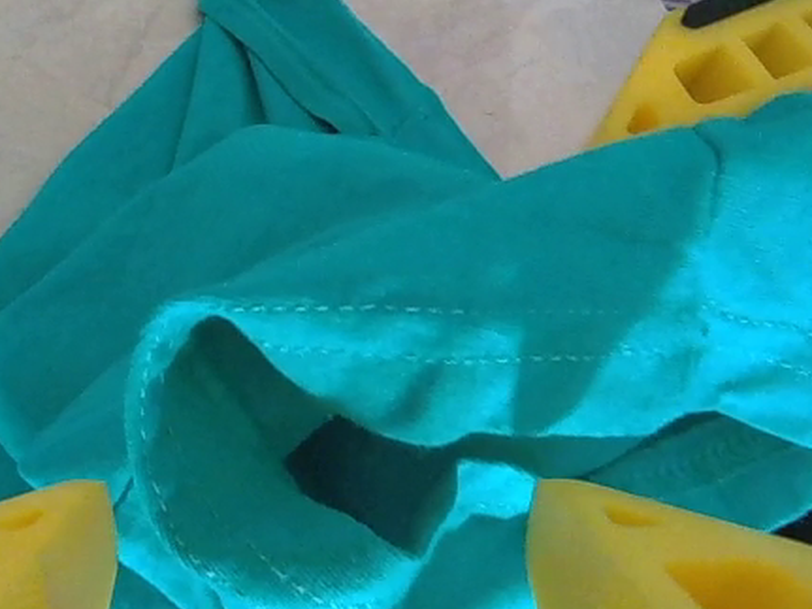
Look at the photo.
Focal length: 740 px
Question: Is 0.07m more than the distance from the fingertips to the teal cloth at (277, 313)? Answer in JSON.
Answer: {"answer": true}

